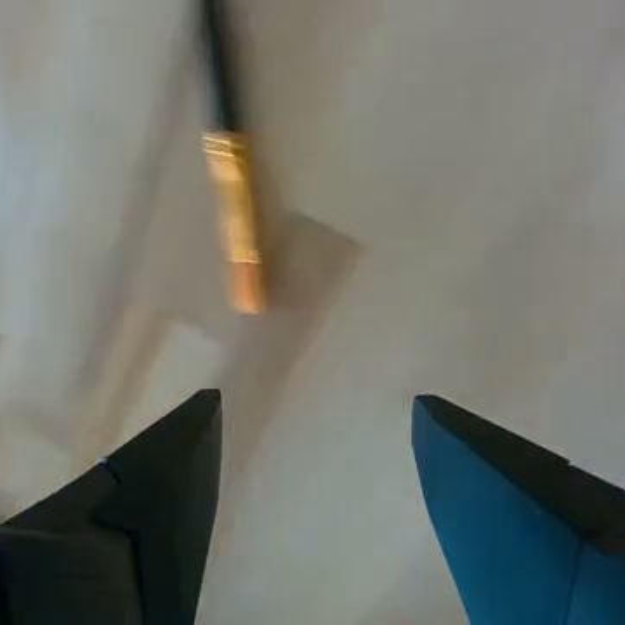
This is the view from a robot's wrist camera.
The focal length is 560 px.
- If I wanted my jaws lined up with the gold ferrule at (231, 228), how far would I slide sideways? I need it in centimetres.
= 2.1 to the left
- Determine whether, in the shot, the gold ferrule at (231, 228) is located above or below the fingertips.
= above
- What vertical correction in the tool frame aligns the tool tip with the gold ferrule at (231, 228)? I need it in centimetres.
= 2.2 up
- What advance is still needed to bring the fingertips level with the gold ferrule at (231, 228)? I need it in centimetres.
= 7.8
